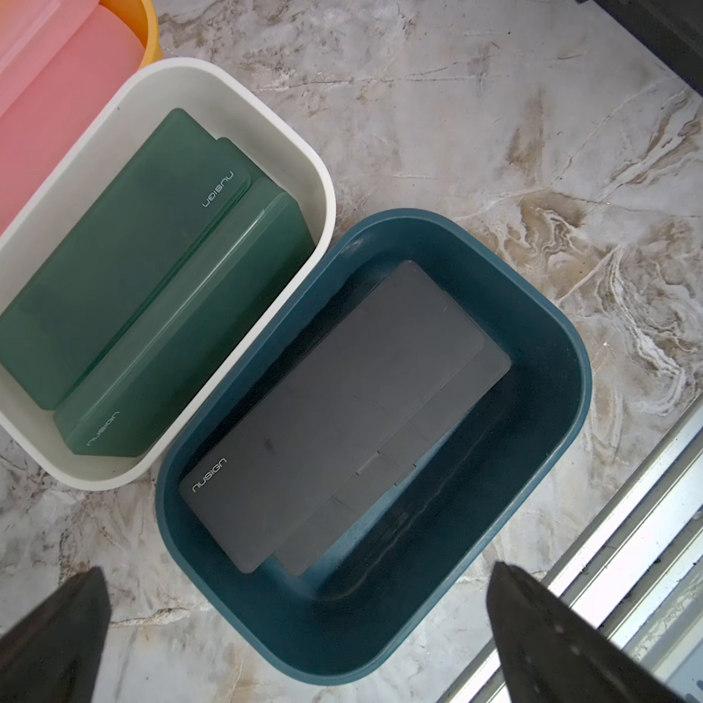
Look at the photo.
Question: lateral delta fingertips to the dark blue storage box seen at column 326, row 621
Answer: Maybe 1.8 centimeters to the right.

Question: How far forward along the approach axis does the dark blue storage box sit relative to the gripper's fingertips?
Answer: The dark blue storage box: 9.9 centimeters.

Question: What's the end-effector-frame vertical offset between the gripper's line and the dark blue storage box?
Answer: Move 16.9 centimeters down.

